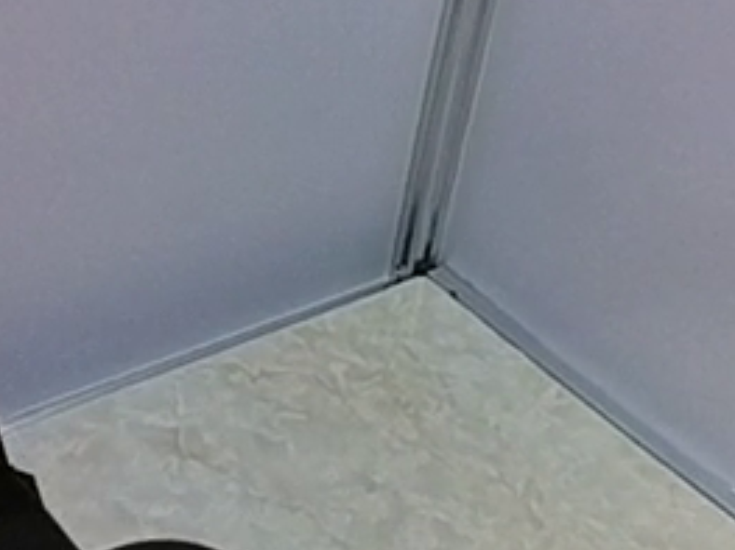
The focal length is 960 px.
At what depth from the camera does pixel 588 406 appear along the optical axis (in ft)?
2.423

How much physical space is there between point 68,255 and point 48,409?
110 millimetres

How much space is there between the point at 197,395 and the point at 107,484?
0.109 metres

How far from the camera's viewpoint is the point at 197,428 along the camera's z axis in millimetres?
667

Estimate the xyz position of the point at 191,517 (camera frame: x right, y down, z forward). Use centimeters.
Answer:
(-11.6, 15.6, 59.8)

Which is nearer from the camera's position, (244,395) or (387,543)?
(387,543)

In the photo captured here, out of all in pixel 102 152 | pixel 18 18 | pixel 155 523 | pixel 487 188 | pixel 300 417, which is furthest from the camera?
pixel 487 188

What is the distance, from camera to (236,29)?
65.0 cm

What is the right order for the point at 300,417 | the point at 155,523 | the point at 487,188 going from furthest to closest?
the point at 487,188
the point at 300,417
the point at 155,523

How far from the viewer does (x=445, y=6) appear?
770mm

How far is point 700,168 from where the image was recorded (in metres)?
0.641

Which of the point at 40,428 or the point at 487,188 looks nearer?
the point at 40,428

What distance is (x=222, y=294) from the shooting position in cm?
77.8

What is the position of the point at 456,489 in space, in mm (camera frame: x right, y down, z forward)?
(60, 150, 650)

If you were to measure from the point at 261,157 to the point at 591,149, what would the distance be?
0.835ft

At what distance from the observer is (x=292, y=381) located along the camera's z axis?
72.1cm

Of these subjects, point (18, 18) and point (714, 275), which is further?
point (714, 275)

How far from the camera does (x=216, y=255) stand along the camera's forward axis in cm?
75.3

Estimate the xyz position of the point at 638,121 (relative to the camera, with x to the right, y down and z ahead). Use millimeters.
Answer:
(197, -113, 671)

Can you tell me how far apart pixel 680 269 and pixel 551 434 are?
15.8 cm

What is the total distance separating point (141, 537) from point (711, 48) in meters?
0.495

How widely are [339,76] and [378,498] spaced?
0.324m

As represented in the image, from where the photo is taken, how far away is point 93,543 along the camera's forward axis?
1.871 ft
